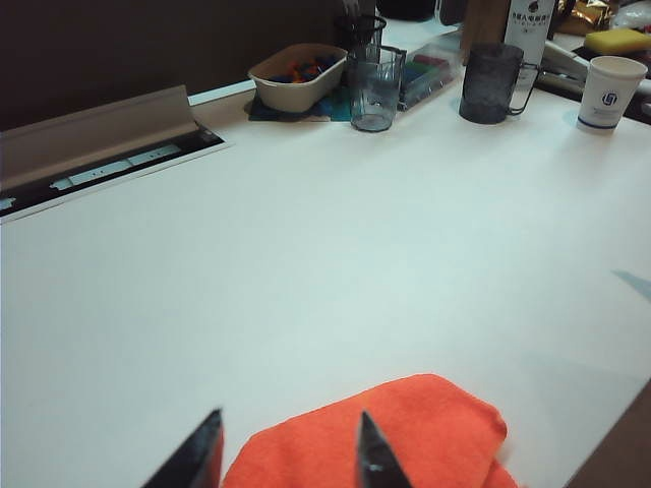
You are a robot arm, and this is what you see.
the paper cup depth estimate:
63.1 centimeters.
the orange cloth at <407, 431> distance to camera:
30.9 centimeters.
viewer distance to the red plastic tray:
No red plastic tray in view.
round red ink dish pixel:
Round red ink dish not visible.
